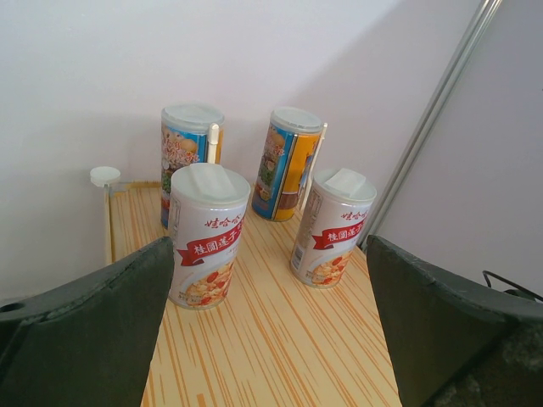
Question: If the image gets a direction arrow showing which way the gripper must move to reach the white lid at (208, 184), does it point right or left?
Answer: left

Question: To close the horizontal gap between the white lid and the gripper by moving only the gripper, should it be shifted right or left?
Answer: left

